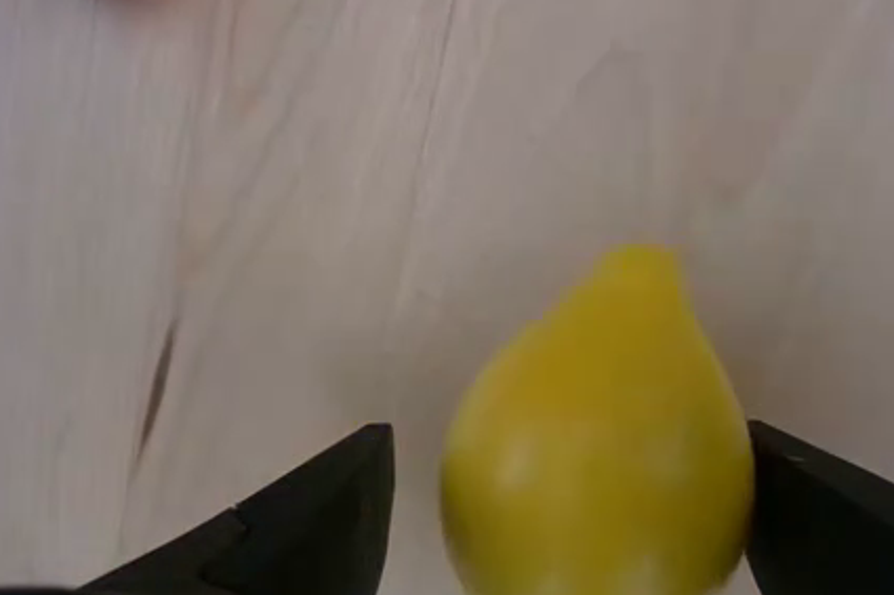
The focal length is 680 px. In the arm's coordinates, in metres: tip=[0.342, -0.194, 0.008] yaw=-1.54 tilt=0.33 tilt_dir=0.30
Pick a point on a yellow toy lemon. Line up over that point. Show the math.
Yellow toy lemon: pixel (598, 472)
Going straight down, the gripper lands at: (544, 453)
Error right in the image: about 0.007 m
Error up in the image: about 0.003 m
Image right, in the arm's axes = (cos(yaw), sin(yaw)) = (cos(-1.54), sin(-1.54)) = (0.031, -1.000)
Image up, in the arm's axes = (-sin(yaw), cos(yaw)) = (1.000, 0.031)
Move = error right * image right + error up * image up = 0.007 * (0.031, -1.000) + 0.003 * (1.000, 0.031) = (0.003, -0.007) m
Target = tip + move = (0.342, -0.194) + (0.003, -0.007) = (0.345, -0.201) m
Distance to move = sqrt(0.003^2 + (-0.007)^2) = 0.008 m
Lined up already (within 0.02 m)? 0.008 < 0.02, so yes
